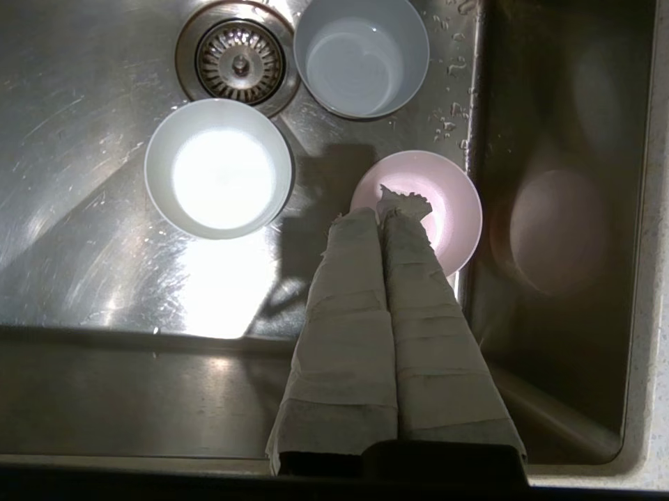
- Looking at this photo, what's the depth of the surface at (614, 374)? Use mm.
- Looks like 265 mm.
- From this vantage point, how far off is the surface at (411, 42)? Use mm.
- Around 437 mm.
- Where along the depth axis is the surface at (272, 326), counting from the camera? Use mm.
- Somewhere near 432 mm.
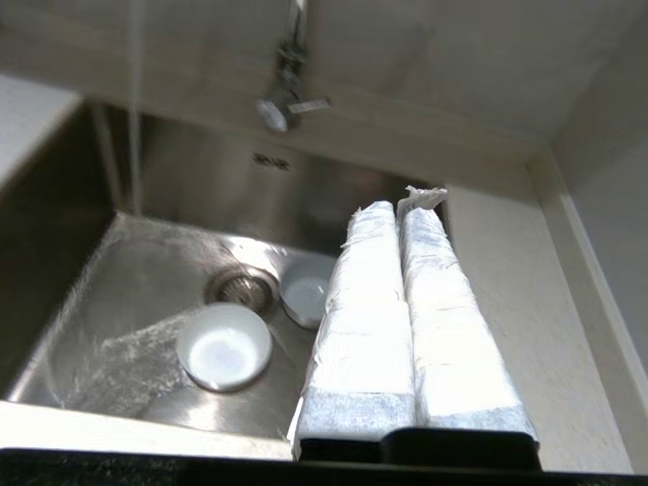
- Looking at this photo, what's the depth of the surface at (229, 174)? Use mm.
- Looks like 661 mm.
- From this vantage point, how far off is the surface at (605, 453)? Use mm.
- Around 386 mm.
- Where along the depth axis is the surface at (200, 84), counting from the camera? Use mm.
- Somewhere near 631 mm.
